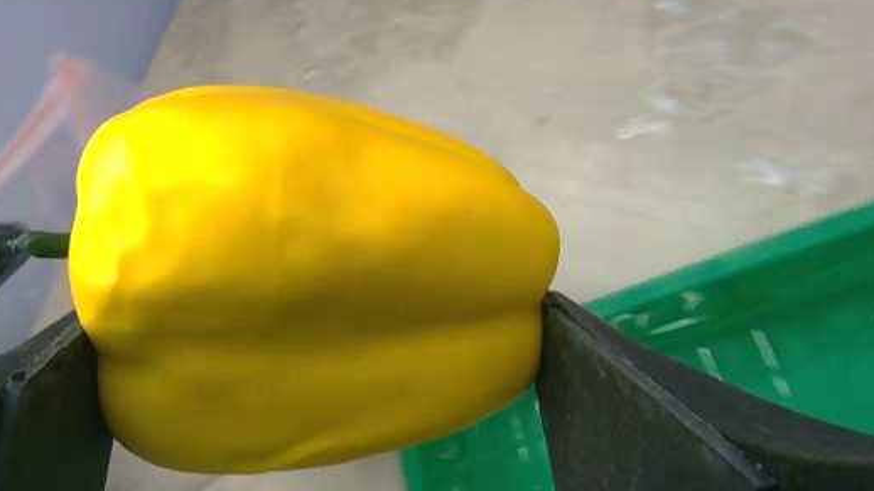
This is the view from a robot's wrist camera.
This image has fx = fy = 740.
Straight-line distance, the yellow pepper near [314, 250] to the green tray near [866, 318]: 35.5 centimeters.
Along the camera's viewing axis, the green tray near [866, 318] is 34.7 centimeters out.
The estimated width of the yellow pepper near [314, 250] is 7.8 centimeters.
